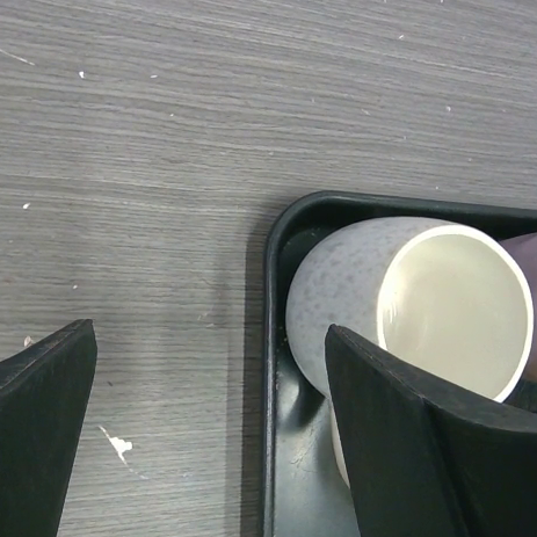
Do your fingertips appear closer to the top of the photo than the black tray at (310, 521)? Yes
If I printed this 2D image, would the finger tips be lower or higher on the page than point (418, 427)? Higher
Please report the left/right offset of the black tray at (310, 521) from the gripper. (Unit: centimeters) Right 5.5 cm
